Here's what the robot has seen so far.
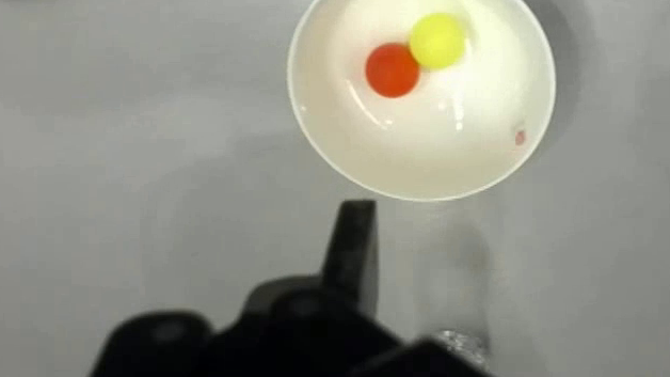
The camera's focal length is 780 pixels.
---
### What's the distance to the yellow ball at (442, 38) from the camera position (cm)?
51.1 cm

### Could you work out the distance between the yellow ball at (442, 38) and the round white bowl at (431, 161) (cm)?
9.6 cm

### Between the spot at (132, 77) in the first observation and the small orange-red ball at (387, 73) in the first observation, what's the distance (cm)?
21.5 cm

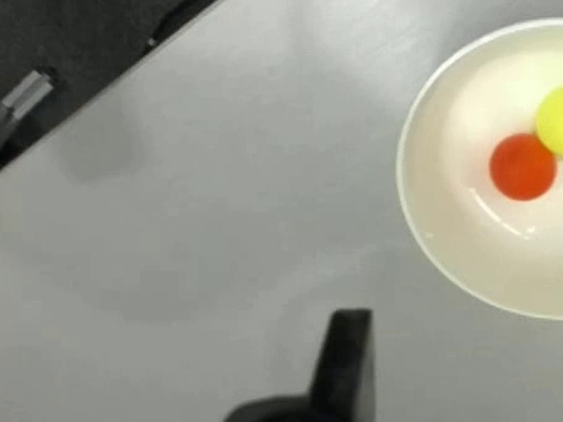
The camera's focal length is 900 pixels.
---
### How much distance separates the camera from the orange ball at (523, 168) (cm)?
49.7 cm

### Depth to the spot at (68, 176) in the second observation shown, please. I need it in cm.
64.1 cm

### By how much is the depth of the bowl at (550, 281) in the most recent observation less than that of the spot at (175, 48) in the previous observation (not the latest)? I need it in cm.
9.9 cm

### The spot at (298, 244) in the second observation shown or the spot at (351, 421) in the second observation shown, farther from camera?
The spot at (298, 244) in the second observation shown

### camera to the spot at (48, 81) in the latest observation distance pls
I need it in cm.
145.3 cm

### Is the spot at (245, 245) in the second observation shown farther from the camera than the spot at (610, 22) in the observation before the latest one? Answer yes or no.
Yes

